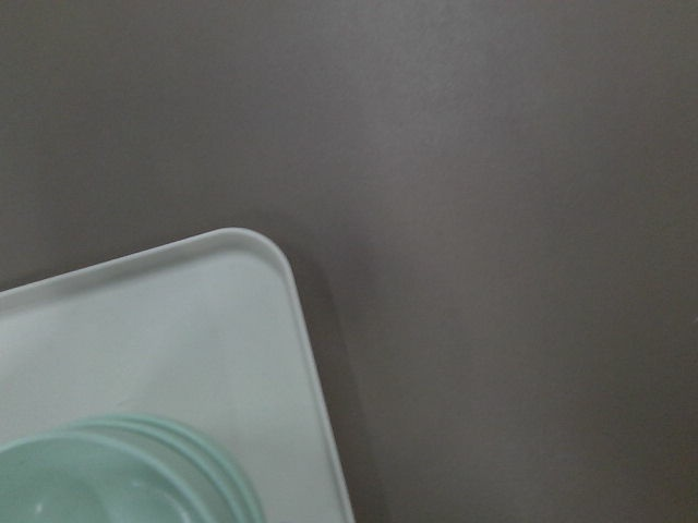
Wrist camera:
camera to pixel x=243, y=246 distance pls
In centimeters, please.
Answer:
Roughly 28.0 cm.
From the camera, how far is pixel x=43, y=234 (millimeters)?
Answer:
293 mm, roughly.
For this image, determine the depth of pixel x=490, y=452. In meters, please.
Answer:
0.265 m or so.
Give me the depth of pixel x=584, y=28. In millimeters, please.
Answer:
That's 287 mm.
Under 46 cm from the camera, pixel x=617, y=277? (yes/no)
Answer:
Yes.
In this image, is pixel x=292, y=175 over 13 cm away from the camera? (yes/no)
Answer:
Yes.
